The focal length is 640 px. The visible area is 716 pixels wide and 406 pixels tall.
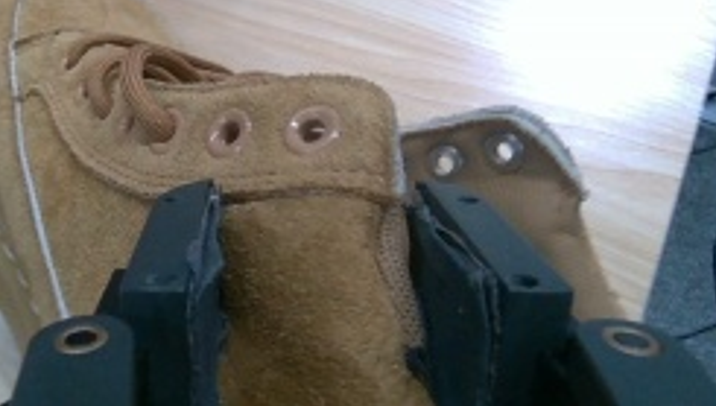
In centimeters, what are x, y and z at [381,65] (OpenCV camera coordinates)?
(1.1, -7.1, 33.3)

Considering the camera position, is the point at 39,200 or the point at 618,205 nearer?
the point at 39,200

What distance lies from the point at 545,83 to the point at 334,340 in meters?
0.266

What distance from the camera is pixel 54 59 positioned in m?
0.180

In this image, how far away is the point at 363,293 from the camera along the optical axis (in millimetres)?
108

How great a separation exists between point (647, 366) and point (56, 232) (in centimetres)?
14.2

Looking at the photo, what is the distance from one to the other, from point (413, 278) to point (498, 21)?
0.277m

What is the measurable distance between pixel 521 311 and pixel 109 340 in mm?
48

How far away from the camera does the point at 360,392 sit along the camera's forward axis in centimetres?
9.8

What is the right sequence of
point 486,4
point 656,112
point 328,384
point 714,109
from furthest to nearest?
point 714,109 > point 486,4 > point 656,112 > point 328,384

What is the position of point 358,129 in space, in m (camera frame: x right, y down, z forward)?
(0.000, -0.014, 0.127)

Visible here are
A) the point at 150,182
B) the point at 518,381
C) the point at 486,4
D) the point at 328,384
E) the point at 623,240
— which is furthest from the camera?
the point at 486,4

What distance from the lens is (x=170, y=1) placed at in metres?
0.347

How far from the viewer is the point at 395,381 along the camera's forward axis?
100 mm

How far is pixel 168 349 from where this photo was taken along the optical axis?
0.245 ft

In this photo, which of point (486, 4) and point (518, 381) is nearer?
point (518, 381)

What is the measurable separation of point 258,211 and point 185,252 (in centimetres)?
3.9

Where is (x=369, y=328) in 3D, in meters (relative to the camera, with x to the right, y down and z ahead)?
(0.001, 0.020, 0.104)

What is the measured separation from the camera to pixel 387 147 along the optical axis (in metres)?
0.123

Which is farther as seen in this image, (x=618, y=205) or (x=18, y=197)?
(x=618, y=205)

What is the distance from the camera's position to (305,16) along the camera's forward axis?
349 mm

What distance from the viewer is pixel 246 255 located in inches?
4.69

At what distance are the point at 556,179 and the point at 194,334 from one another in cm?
8.9
